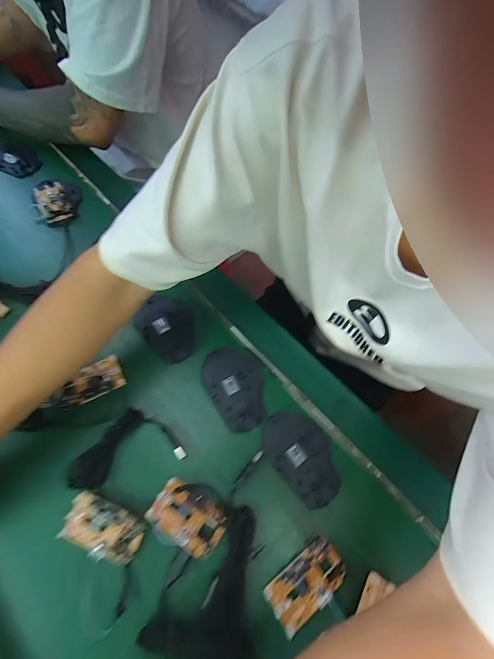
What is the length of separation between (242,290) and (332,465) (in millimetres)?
408

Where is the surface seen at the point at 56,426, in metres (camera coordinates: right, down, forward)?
(-0.231, 0.118, 0.350)

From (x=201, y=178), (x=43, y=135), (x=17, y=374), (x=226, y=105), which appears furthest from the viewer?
(x=43, y=135)

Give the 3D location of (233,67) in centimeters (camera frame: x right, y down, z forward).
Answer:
(-1.0, -18.1, 20.0)

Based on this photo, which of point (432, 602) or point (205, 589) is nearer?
point (432, 602)

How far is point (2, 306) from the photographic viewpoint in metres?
0.417

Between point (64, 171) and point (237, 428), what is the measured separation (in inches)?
22.48

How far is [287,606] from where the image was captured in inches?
11.27

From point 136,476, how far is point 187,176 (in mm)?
321

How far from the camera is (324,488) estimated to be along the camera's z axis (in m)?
0.338

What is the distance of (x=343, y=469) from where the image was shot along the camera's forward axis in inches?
13.78

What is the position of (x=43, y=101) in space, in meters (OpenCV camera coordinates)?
(-0.360, -0.403, 0.513)

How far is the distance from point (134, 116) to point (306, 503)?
690 mm

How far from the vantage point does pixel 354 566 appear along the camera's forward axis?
309 millimetres

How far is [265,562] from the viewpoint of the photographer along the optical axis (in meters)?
0.306

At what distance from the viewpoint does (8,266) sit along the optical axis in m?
0.528

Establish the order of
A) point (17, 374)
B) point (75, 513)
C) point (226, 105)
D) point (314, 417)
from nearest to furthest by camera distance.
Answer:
1. point (226, 105)
2. point (17, 374)
3. point (75, 513)
4. point (314, 417)

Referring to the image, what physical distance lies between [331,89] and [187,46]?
0.552 metres

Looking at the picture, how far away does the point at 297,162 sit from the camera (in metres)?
0.217

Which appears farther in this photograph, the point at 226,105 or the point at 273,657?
the point at 273,657

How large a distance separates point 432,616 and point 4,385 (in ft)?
1.274

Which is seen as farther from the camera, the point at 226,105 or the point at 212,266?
the point at 212,266

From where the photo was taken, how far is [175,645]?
0.262 m
